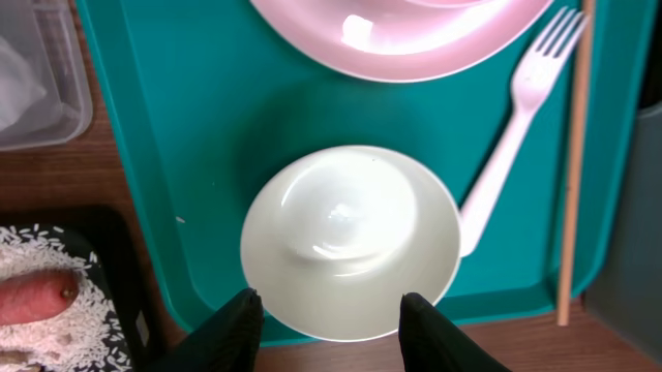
Query: Locate a white fork with one point. Answer "NOT_FOUND" if you can't see it.
Result: x=517, y=123
Query: Find the distance between the spot at x=278, y=153 and the white bowl near x=352, y=240. [inches]
Answer "NOT_FOUND" if you can't see it.
Result: 2.8
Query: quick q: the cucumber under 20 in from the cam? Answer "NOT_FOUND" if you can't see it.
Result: NOT_FOUND
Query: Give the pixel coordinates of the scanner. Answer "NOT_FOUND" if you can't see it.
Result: NOT_FOUND
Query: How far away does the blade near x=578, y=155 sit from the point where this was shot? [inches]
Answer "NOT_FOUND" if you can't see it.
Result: NOT_FOUND
Query: Please give distance of the spot at x=481, y=45 from the spot at x=32, y=48. [inches]
Result: 9.3
